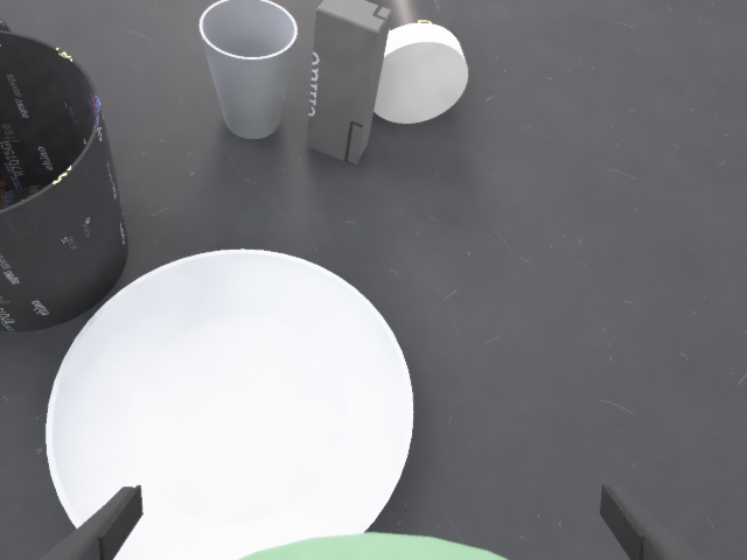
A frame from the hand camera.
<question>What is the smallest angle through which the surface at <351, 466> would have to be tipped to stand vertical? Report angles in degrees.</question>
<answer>67</answer>
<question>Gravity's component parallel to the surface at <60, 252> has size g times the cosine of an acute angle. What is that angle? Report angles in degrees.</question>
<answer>4</answer>
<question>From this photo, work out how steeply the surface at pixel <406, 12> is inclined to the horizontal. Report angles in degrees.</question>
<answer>13</answer>
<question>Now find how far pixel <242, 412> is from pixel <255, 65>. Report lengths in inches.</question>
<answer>6.5</answer>
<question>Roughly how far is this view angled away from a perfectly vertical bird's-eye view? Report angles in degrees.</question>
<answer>32</answer>
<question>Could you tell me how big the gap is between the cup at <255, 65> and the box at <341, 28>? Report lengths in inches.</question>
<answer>0.5</answer>
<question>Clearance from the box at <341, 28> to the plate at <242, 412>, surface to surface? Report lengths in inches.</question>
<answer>3.2</answer>
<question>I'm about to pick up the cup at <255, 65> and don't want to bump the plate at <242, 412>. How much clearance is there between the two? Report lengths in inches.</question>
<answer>3.3</answer>
